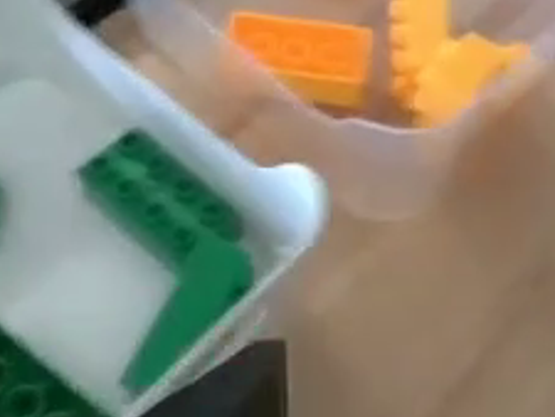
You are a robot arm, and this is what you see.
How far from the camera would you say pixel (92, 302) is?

0.337 meters

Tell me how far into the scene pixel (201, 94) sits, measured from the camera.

0.391 meters

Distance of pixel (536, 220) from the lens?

0.350 meters

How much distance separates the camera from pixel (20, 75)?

0.389 meters

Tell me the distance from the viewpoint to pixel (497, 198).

0.356 meters

